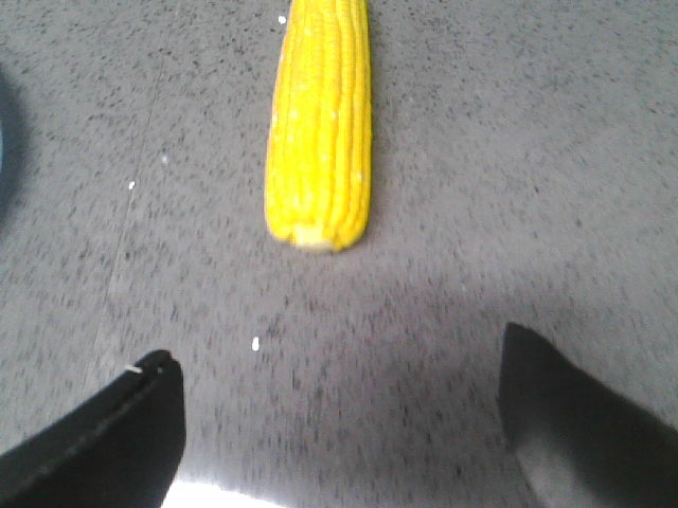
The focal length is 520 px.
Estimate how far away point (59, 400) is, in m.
0.241
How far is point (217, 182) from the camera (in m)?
0.280
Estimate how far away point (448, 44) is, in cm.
31.6
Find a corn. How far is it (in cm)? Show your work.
Location: (319, 158)
Edge pixels: (272, 123), (370, 125)
Apparent size = sqrt((370 - 272)^2 + (125 - 123)^2) = 98 px
Real size ≈ 4.8 cm
Depth = focal length * real size / apparent size = 520 * 4.8 / 98 = 25.5 cm
